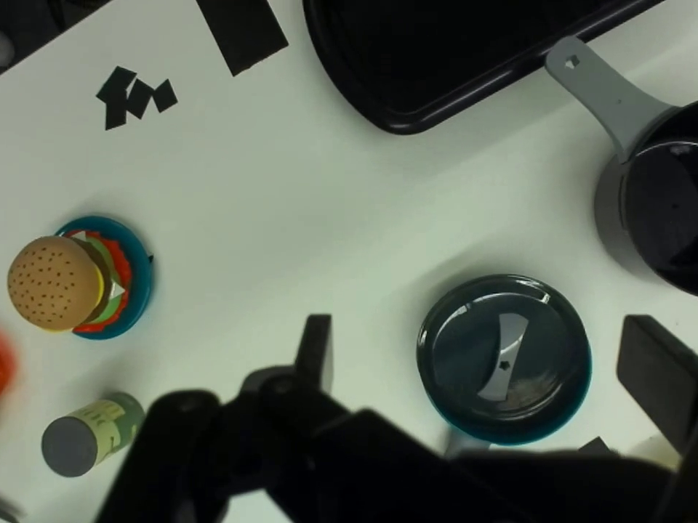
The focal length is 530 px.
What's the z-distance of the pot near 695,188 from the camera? 348 millimeters.
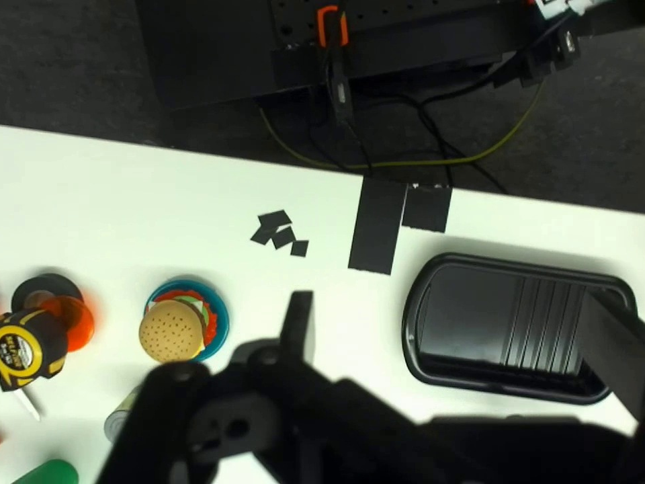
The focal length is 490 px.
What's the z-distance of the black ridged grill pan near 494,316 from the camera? 551 millimeters.
